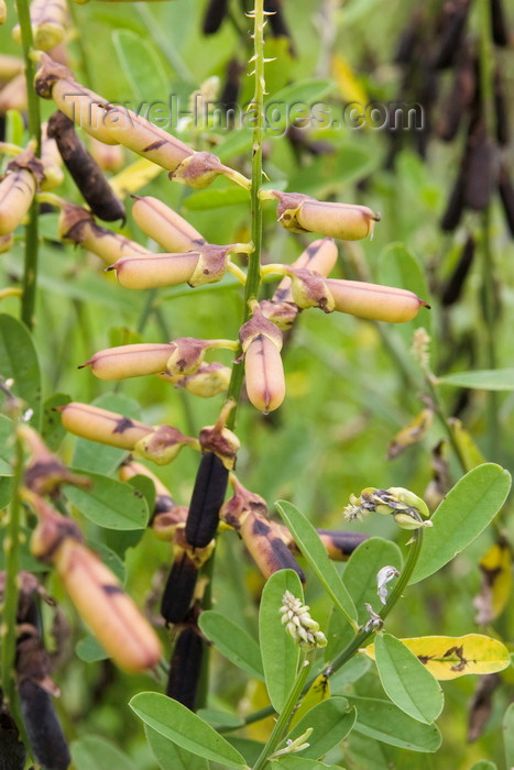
1. Would you mind estimating how wide the tan seed pod seen at (129, 361) is?
about 1.0 cm
2. Would you mind estimating how wide the black dried seed pod seen at (85, 169) is?
about 1.0 cm
3. In the real world, how long is the green leaf seen at (277, 637)?
about 4.5 cm
4. If you measured the black dried seed pod seen at (85, 169) with a tape, what would you get along its longest side?
about 4.3 cm
